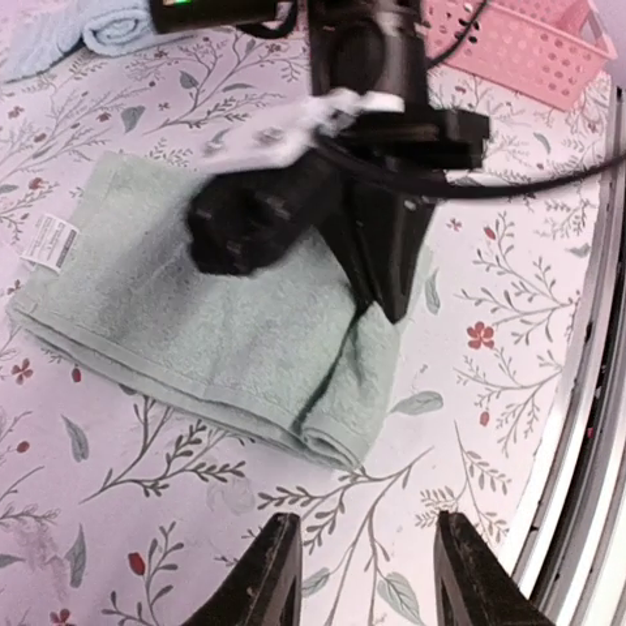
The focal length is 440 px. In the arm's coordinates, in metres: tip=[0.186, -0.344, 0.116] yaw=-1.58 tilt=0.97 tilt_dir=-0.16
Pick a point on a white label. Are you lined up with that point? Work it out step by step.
White label: at (54, 238)
Spot straight below the gripper: (319, 530)
Gap right in the picture ≈ -0.177 m
Gap up in the picture ≈ 0.148 m
Picture right, in the arm's axes = (cos(yaw), sin(yaw)) = (cos(-1.58), sin(-1.58)) = (-0.009, -1.000)
Picture up, in the arm's axes = (-sin(yaw), cos(yaw)) = (1.000, -0.009)
Move = gap right × picture right + gap up × picture up = -0.177 × (-0.009, -1.000) + 0.148 × (1.000, -0.009) = (0.150, 0.176) m
Target = tip + move = (0.186, -0.344) + (0.150, 0.176) = (0.336, -0.168) m
Length of the move = √(0.150² + 0.176²) = 0.231 m
Lined up (within 0.02 m)? 0.231 ≥ 0.02, so no
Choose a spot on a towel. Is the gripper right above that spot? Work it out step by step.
Towel: at (269, 355)
Spot straight below the gripper: (319, 530)
Gap right in the picture ≈ -0.029 m
Gap up in the picture ≈ 0.082 m
Picture right, in the arm's axes = (cos(yaw), sin(yaw)) = (cos(-1.58), sin(-1.58)) = (-0.009, -1.000)
Picture up, in the arm's axes = (-sin(yaw), cos(yaw)) = (1.000, -0.009)
Move = gap right × picture right + gap up × picture up = -0.029 × (-0.009, -1.000) + 0.082 × (1.000, -0.009) = (0.082, 0.028) m
Target = tip + move = (0.186, -0.344) + (0.082, 0.028) = (0.268, -0.316) m
Length of the move = √(0.082² + 0.028²) = 0.087 m
Lined up (within 0.02 m)? 0.087 ≥ 0.02, so no
